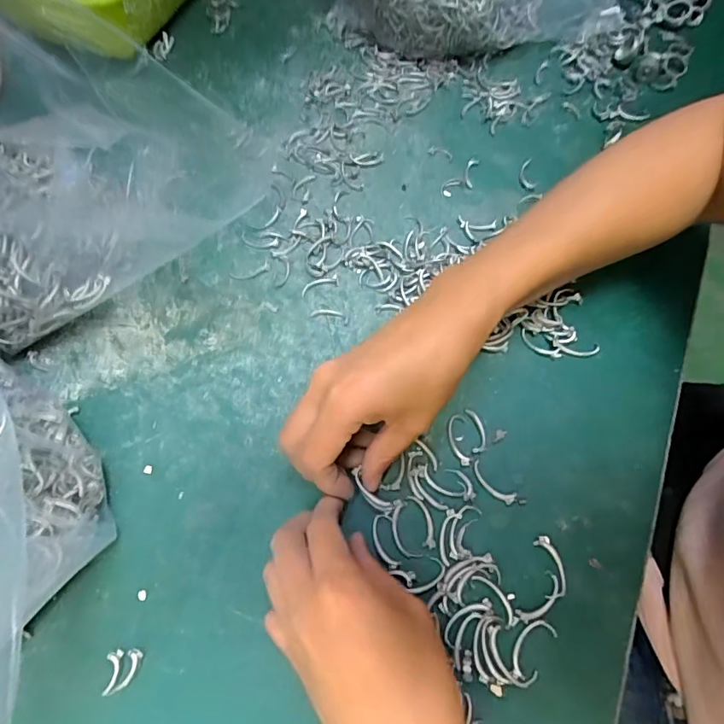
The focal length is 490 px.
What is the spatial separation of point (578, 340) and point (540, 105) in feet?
0.812

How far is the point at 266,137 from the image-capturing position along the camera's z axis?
1.462ft

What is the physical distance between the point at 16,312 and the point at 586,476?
1.250 feet

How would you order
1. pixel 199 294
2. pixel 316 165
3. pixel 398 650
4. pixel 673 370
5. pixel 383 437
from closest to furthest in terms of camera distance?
pixel 398 650
pixel 383 437
pixel 673 370
pixel 199 294
pixel 316 165

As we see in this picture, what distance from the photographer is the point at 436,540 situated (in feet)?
0.928

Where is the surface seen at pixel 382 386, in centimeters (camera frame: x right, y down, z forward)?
(1.0, 1.2, 23.8)

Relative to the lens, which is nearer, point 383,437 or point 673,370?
point 383,437

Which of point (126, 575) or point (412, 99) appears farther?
point (412, 99)

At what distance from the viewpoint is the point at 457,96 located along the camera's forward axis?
1.528ft

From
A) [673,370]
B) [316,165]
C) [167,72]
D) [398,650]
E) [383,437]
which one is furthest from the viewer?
[167,72]

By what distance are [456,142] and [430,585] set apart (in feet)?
1.192

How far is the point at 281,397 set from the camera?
1.081 feet

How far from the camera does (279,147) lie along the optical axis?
0.441 meters

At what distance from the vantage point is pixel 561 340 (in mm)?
335

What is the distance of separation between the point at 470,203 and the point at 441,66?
177 mm

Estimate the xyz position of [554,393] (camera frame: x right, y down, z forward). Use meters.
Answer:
(0.127, 0.021, 0.323)

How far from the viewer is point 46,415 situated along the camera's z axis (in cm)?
29.9

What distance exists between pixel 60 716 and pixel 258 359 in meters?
0.222

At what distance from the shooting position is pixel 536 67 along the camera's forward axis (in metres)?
0.469

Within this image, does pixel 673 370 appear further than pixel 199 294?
No

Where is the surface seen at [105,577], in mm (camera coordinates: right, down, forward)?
(-148, 125, 283)

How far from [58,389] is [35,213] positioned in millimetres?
122

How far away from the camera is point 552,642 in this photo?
0.257 metres
